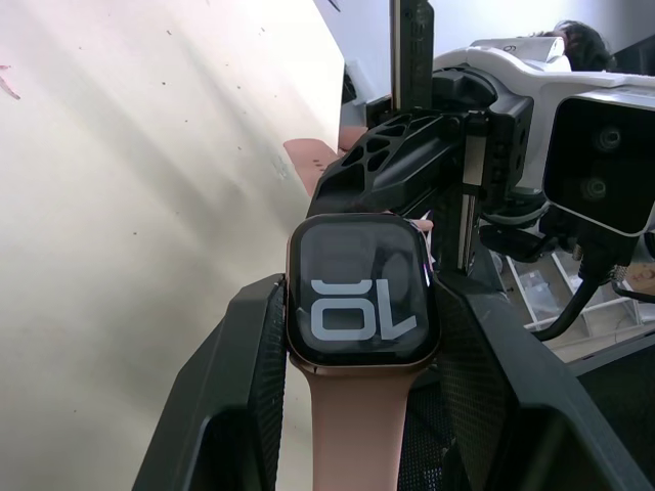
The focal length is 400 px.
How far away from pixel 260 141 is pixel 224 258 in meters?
0.09

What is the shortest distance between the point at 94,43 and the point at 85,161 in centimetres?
5.4

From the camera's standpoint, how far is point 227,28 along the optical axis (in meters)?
0.25

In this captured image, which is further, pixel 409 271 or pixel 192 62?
pixel 192 62

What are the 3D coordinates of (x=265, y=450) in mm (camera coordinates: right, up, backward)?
(-10, -34, -66)

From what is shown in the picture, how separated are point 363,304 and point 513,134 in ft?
0.30

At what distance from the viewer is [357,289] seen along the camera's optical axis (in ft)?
0.30

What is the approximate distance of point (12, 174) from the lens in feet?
0.35

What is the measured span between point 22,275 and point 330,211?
8.1 cm

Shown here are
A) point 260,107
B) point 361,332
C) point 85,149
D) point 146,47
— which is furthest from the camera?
point 260,107

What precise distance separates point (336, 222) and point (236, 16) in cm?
23.1

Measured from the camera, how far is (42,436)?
88 mm

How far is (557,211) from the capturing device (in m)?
0.18

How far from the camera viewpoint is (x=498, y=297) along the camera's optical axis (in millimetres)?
80

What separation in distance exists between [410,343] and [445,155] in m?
0.08

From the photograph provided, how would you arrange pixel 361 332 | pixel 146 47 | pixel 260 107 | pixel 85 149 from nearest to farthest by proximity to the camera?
pixel 361 332 → pixel 85 149 → pixel 146 47 → pixel 260 107

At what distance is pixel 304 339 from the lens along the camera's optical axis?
3.37 inches

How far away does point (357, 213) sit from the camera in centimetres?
10.6

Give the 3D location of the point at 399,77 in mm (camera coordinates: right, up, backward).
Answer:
(27, 63, -149)

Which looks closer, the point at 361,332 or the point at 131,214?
the point at 361,332

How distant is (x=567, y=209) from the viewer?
0.14 metres

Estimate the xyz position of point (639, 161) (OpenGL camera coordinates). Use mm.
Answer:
(96, 26, -122)
